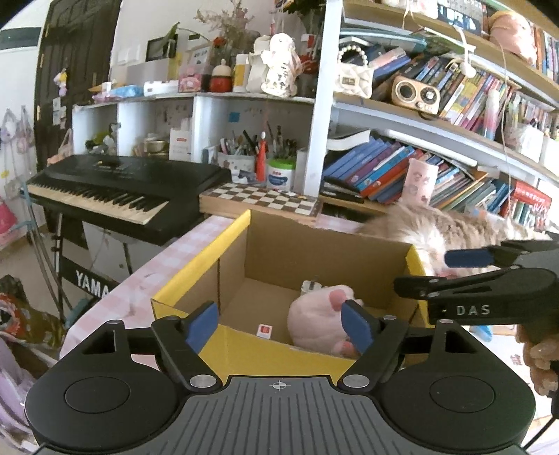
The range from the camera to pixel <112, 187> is 25.2 in.
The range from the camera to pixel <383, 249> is 12.8 in.
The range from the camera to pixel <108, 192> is 24.5 in.
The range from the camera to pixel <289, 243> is 14.0 in.
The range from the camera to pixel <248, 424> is 1.8 in.
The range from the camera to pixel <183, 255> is 17.2 in.
